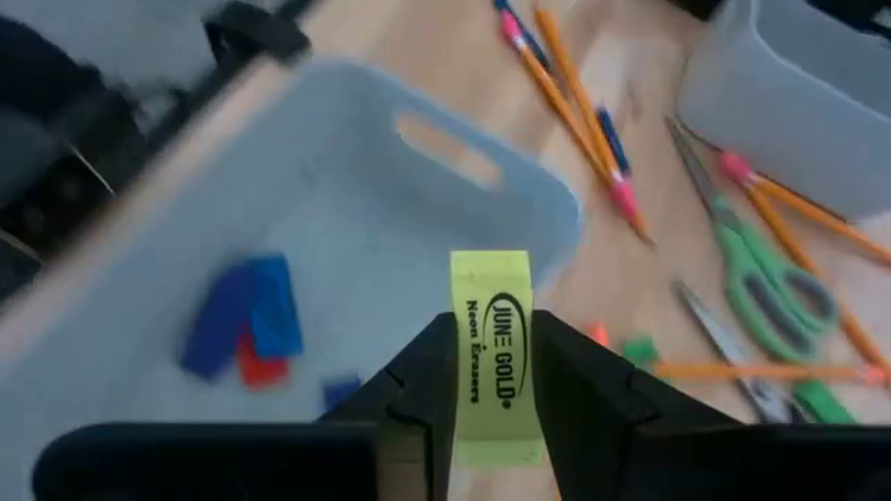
If the arm picks up the yellow eraser at pixel (496, 423) and sets it down on the blue eraser at pixel (276, 336), is its sideways motion in the image rightward?
[1] yes [2] no
-> [2] no
Split the photo with one vertical cut so the red eraser at pixel (265, 370) and the yellow eraser at pixel (496, 423) land in different parts: is the red eraser at pixel (265, 370) in the left or right part?
[1] right [2] left
-> [2] left
For the blue eraser at pixel (276, 336) and the yellow eraser at pixel (496, 423) to be equally far from the camera by moving only the yellow eraser at pixel (496, 423), should the yellow eraser at pixel (496, 423) go toward the camera or away from the camera?
[1] away from the camera [2] toward the camera
-> [1] away from the camera
